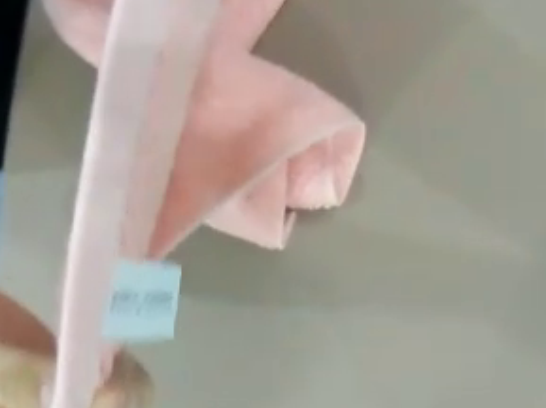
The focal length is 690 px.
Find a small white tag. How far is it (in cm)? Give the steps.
Pixel: (142, 297)
Endpoints: (138, 342), (147, 263)
Span in pixels = sqrt((147 - 138)^2 + (342 - 263)^2) = 80 px
Physical span: about 2.7 cm
Depth = focal length * physical span / span in pixels = 690 * 2.7 / 80 = 23.3 cm
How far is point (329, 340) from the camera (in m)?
0.593
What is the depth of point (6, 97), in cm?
68.2
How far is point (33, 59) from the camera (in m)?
0.644
